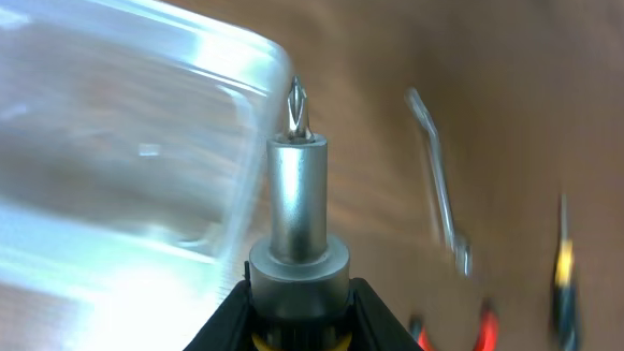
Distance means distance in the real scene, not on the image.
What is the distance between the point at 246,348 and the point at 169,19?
324 millimetres

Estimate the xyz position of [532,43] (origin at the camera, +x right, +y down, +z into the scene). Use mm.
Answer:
(214, -129, 347)

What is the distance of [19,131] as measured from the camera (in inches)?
11.55

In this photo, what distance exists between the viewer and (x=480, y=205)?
34.0cm

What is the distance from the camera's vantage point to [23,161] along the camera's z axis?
0.963 feet

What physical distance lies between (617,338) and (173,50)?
1.670ft

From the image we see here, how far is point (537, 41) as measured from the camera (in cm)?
34.7

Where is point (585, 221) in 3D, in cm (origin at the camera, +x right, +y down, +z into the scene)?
(27.0, 4.6, 35.2)

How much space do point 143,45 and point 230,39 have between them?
78mm

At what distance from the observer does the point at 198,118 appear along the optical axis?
12.23 inches

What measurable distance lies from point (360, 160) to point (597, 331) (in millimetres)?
292

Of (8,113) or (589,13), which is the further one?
(589,13)

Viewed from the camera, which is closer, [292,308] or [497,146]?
[292,308]

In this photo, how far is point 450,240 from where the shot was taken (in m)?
0.34

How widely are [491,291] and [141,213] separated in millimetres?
337

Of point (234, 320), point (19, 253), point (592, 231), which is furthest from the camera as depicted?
point (592, 231)

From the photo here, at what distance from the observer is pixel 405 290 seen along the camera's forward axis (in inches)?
13.03

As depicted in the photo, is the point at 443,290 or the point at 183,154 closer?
the point at 183,154

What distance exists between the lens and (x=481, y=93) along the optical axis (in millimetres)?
341

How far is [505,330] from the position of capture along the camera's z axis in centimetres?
34.2

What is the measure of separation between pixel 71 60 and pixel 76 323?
0.23 m

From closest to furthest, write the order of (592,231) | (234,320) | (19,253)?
(234,320) → (19,253) → (592,231)

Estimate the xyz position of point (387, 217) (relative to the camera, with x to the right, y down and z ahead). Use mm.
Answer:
(70, 39, 330)
